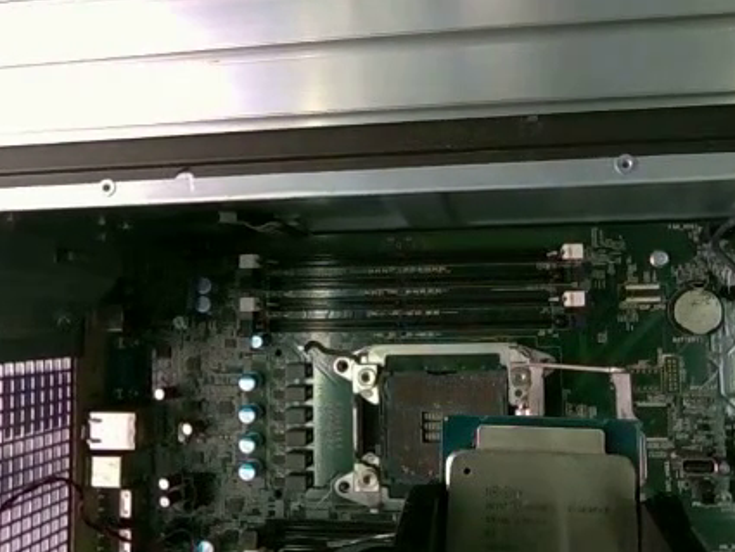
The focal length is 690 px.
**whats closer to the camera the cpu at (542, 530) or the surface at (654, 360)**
Closer: the cpu at (542, 530)

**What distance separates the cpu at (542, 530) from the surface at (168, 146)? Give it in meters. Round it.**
0.13 m or so.

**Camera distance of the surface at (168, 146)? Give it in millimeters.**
It's 186 mm away.

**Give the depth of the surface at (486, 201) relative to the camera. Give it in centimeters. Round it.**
Roughly 26 cm from the viewpoint.

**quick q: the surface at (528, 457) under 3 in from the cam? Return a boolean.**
false

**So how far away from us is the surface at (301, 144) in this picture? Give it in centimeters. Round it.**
Close to 18 cm.

